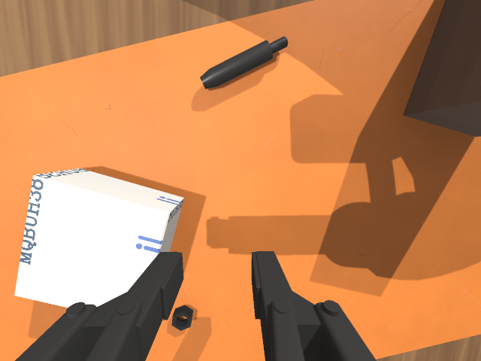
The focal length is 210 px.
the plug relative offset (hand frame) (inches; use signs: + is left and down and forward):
(-0.5, -4.0, 1.3)
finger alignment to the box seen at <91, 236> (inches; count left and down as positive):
(2.5, -0.5)
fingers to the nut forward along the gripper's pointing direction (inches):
1.3
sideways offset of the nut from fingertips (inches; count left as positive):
1.2
